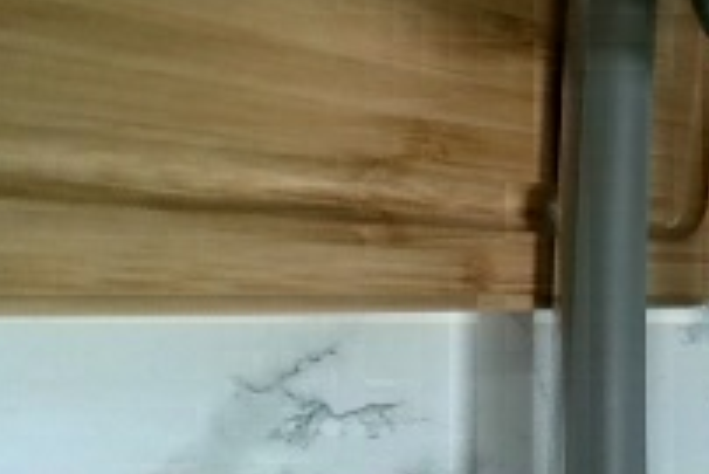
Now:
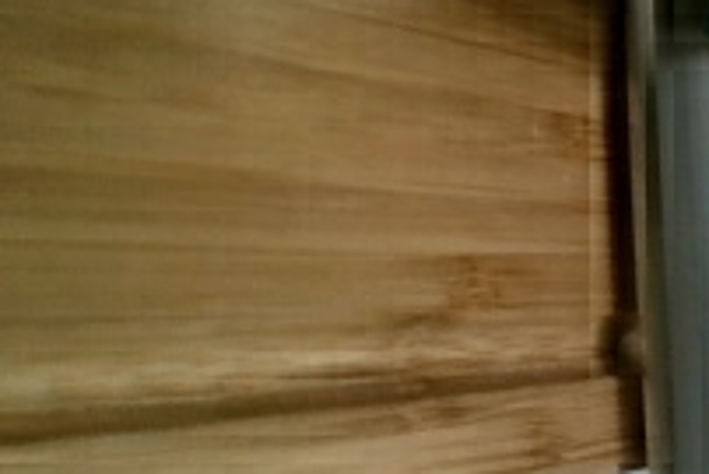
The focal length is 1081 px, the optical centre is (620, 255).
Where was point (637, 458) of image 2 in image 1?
[545, 298]
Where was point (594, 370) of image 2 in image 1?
[520, 226]
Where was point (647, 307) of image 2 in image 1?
[567, 178]
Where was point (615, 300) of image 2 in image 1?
[542, 172]
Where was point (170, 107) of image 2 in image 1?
out of view
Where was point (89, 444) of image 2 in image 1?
[123, 212]
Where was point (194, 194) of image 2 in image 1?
[212, 45]
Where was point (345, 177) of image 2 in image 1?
[329, 46]
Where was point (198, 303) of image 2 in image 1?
[209, 125]
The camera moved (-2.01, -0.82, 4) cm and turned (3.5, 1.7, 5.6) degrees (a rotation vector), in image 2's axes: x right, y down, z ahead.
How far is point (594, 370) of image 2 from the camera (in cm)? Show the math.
Match in image 1: (520, 226)
Lens distortion: small
Without the rotation = (520, 226) rotated by (-3.5, -1.7, -5.6) degrees = (488, 303)
Parallax in x = 488 − 594 = -106 px
Pixels from centre = 488 − 620 = -132 px
Depth = (focal length × move right − pixels from centre × move ahead) ÷ parallax = (1081 × (-2.01) − (-132) × 4) ÷ (-106) = (-2172.81 − (-528)) ÷ (-106) = -1644.81 ÷ (-106) = 15.5 cm
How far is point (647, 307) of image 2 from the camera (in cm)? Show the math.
Match in image 1: (567, 178)
Lens distortion: small
Without the rotation = (567, 178) rotated by (-3.5, -1.7, -5.6) degrees = (531, 251)
Parallax in x = 531 − 647 = -116 px
Pixels from centre = 531 − 620 = -89 px
Depth = (focal length × move right − pixels from centre × move ahead) ÷ parallax = (1081 × (-2.01) − (-89) × 4) ÷ (-116) = (-2172.81 − (-356)) ÷ (-116) = -1816.81 ÷ (-116) = 15.7 cm
